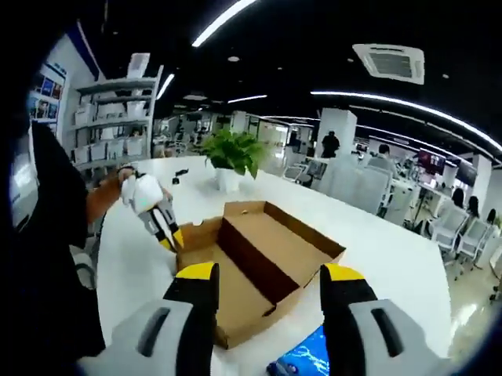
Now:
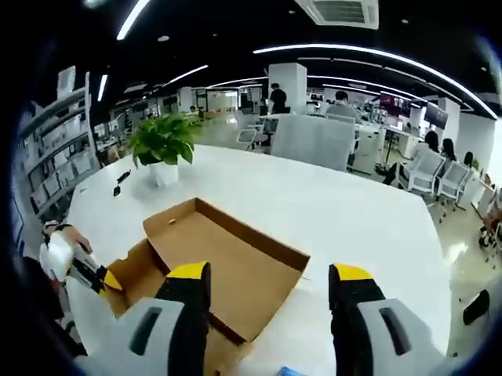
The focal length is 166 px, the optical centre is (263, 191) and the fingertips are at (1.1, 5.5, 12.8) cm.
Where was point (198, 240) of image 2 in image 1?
[266, 227]
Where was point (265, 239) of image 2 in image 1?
[315, 233]
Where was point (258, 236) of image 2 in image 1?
[310, 231]
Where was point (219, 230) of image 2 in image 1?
[281, 226]
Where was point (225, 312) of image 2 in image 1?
[285, 268]
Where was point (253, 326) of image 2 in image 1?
[304, 276]
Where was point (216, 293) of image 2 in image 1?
[279, 257]
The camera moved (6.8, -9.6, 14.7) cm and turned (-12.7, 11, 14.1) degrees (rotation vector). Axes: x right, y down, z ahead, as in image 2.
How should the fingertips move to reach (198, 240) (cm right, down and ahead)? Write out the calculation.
Match in image 1: (266, 227)
Lens distortion: too large to triangulate
Depth ≈ 30.6 cm
Right of the camera ≈ -13.0 cm
Down from the camera ≈ 10.1 cm
From the fingertips = (right, down, depth) − fingertips = (-13.0, 10.1, 30.6) − (1.1, 5.5, 12.8) = (-14.1, 4.6, 17.8) cm
Would the fingertips close on that exact spot? no
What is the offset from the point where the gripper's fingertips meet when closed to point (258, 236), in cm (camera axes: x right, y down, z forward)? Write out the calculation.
Match in image 1: (310, 231)
Lens distortion: small
Corrected for the turn = (310, 231) rotated by (12.7, -11, -14.1) degrees = (280, 185)
Shift in y = 185 − 236 = -51 px
Pixels from centre = 185 − 191 = -6 px
Depth = (focal length × move down − pixels from centre × move ahead) ÷ shift = (166 × (-9.6) − (-6) × 14.7) ÷ (-51) = (-1593.6 − (-88.2)) ÷ (-51) = -1505.4 ÷ (-51) = 29.5 cm
Right of the camera ≈ -0.9 cm
Down from the camera ≈ 8.4 cm
From the fingertips = (right, down, depth) − fingertips = (-0.9, 8.4, 29.5) − (1.1, 5.5, 12.8) = (-2.0, 2.9, 16.7) cm
Would the fingertips close on that exact spot? no
